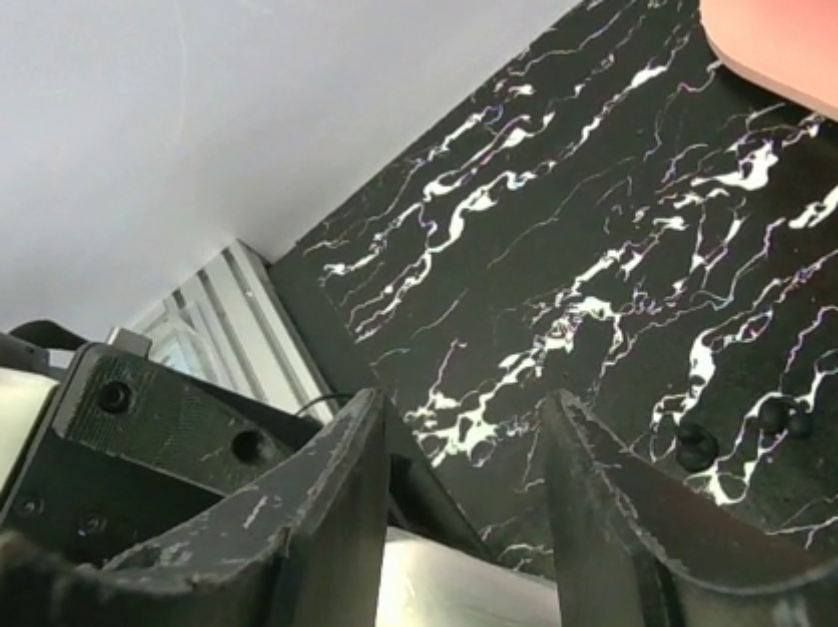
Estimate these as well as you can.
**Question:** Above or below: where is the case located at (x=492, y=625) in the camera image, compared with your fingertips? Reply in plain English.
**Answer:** In the camera image, the case located at (x=492, y=625) is below the fingertips.

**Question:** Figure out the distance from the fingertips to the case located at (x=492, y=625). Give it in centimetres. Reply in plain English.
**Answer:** Straight-line range from the fingertips to the case located at (x=492, y=625): 4.5 centimetres.

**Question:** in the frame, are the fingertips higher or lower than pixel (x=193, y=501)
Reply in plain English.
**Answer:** The fingertips are higher in the frame.

